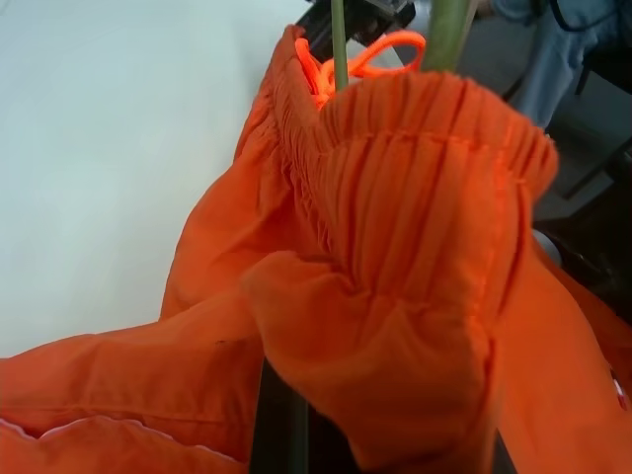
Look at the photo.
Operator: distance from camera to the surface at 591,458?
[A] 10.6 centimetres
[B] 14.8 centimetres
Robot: B
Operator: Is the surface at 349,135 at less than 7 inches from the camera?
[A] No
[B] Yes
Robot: B
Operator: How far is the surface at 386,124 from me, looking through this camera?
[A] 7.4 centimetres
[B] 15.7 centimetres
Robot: A
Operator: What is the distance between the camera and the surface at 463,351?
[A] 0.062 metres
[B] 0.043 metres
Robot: A
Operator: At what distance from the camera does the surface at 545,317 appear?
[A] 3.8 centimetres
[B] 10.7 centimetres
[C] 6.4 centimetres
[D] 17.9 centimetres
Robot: D
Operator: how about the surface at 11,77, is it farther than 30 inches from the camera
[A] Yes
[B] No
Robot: B
